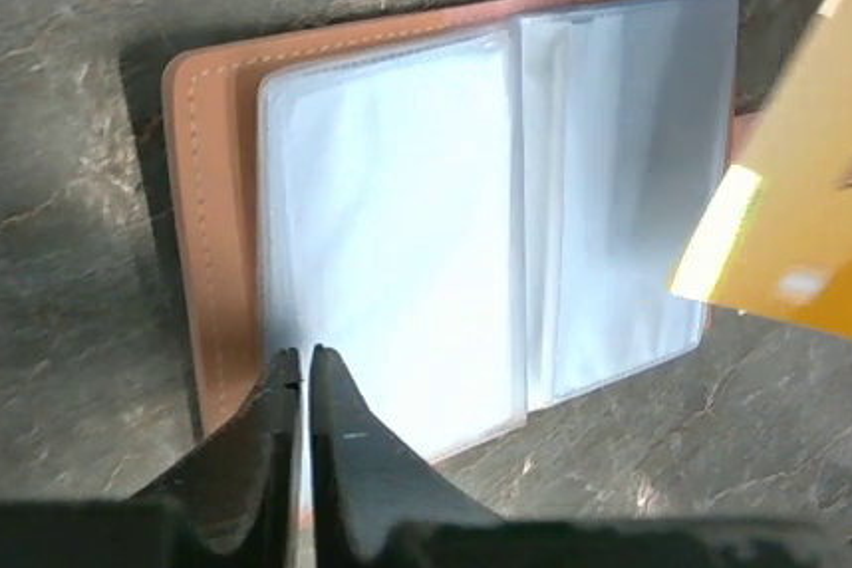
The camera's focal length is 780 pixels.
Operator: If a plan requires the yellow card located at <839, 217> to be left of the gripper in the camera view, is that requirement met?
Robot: no
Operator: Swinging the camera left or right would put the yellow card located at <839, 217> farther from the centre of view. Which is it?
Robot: left
